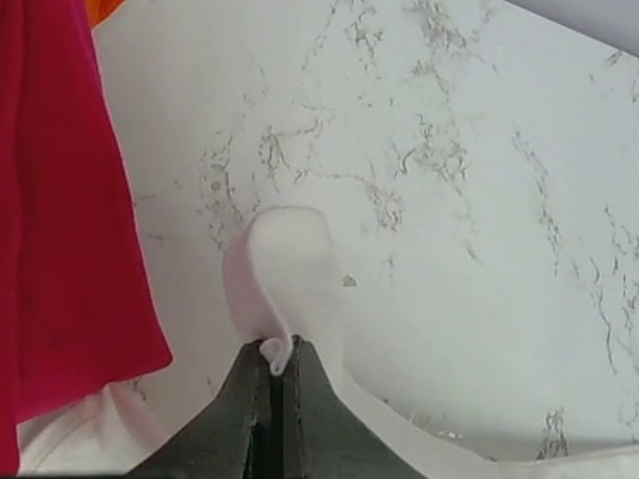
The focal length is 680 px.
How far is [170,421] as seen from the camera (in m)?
0.28

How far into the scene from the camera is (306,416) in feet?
0.32

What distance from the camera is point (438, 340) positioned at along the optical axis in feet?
1.14

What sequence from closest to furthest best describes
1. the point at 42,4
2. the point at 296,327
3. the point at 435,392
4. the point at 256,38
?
the point at 296,327 → the point at 42,4 → the point at 256,38 → the point at 435,392

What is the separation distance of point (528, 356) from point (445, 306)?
0.06m

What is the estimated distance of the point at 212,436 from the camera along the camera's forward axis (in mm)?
90

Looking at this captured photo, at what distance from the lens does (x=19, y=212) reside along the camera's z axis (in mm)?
177

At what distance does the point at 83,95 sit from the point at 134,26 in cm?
10.9

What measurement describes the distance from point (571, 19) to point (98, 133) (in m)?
0.31

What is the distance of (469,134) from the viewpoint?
0.37m

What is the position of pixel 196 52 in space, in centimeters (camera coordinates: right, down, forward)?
(-5.5, -8.4, 30.4)

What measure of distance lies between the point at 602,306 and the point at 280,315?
303 mm

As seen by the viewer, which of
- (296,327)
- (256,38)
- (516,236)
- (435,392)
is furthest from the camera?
(516,236)

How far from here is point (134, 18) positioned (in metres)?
0.29

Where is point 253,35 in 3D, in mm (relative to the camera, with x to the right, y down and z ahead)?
(-31, -95, 317)

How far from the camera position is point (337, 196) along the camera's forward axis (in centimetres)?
32.9

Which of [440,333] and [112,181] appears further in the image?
[440,333]

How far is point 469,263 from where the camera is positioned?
0.36 meters

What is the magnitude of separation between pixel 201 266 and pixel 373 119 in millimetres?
116

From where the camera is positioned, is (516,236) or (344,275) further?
(516,236)

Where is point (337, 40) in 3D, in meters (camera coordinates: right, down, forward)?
(0.008, -0.097, 0.336)

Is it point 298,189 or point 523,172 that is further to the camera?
point 523,172

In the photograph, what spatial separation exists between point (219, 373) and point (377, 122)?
146 mm
